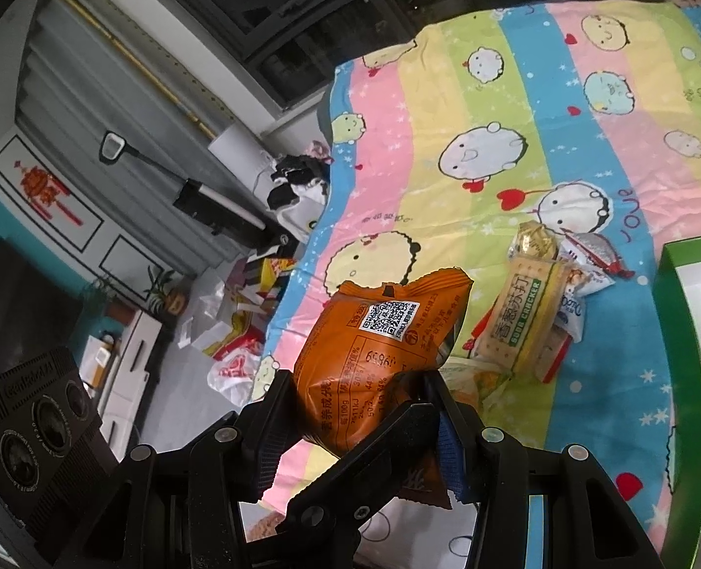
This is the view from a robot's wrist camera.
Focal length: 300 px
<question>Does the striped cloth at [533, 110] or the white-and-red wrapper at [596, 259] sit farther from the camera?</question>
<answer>The striped cloth.</answer>
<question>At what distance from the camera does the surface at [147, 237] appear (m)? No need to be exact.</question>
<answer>Roughly 1.91 m.</answer>
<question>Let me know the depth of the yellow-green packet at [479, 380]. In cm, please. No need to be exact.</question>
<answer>Roughly 23 cm.</answer>
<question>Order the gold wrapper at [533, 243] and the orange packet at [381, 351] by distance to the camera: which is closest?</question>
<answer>The orange packet.</answer>
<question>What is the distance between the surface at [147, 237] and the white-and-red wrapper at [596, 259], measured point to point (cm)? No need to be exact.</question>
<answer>Roughly 247 cm.</answer>
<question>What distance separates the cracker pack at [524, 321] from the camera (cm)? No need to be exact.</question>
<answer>Roughly 22 cm.</answer>
